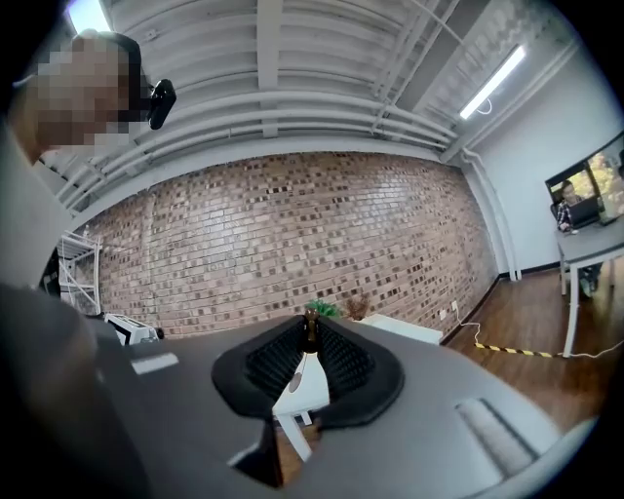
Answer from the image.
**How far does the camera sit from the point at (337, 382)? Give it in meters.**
0.072 m.

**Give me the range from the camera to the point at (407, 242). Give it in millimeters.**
About 1294 mm from the camera.

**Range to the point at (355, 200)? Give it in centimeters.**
129.6 cm.

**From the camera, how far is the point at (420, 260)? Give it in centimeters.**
Approximately 127.6 cm.

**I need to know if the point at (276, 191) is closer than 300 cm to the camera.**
Yes

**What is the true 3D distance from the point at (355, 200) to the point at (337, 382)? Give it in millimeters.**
The distance is about 1373 mm.

